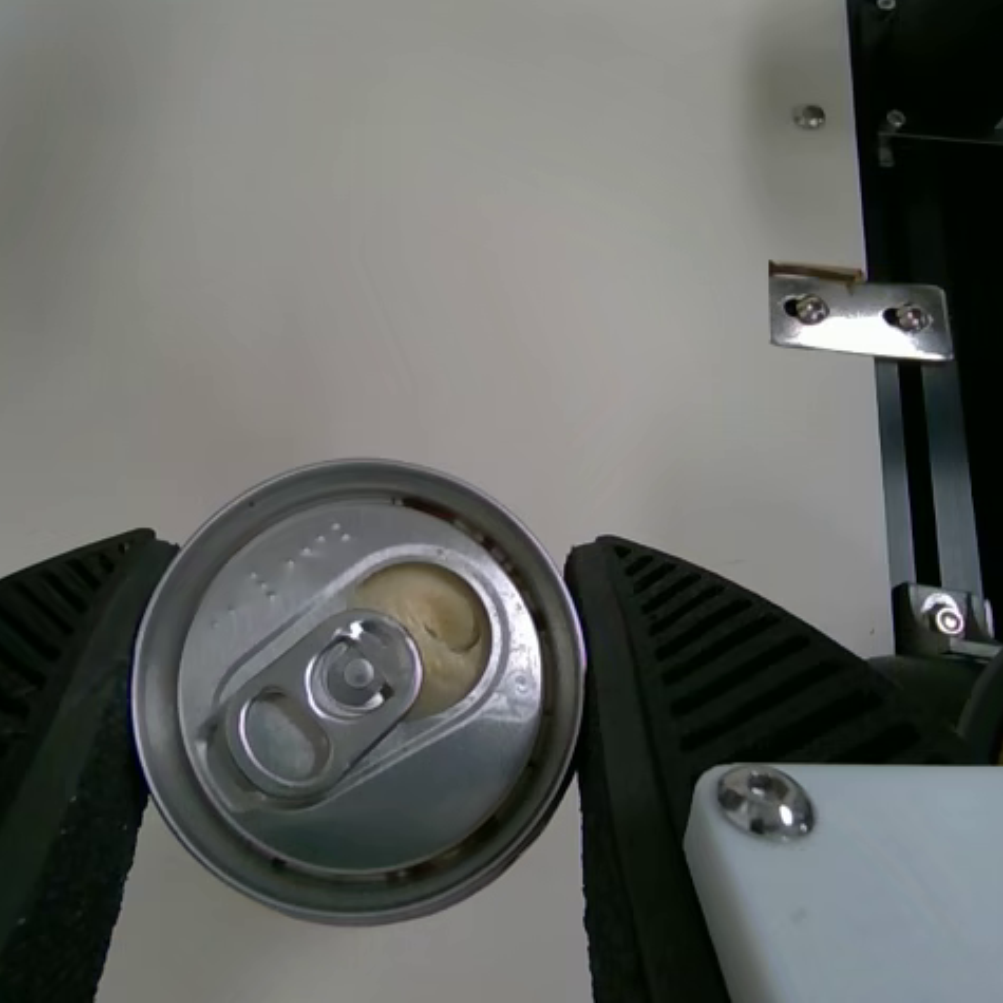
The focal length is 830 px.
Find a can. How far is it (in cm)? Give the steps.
Location: (357, 685)
Edges: (358, 461), (358, 923)
Size in pixels = 923 - 461 = 462 px
Actual size: about 5.5 cm
Distance from the camera = focal length * actual size / size in pixels = 830 * 5.5 / 462 = 9.9 cm
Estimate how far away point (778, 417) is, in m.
0.32
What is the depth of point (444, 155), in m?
0.36
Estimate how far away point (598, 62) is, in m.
0.38
